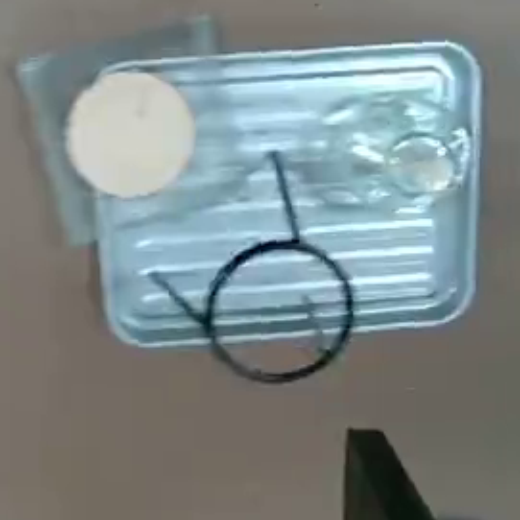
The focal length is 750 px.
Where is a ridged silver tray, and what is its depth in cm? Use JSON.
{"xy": [409, 260], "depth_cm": 52.5}
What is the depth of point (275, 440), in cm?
55.5
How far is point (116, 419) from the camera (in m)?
0.547
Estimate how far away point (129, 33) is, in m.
0.485
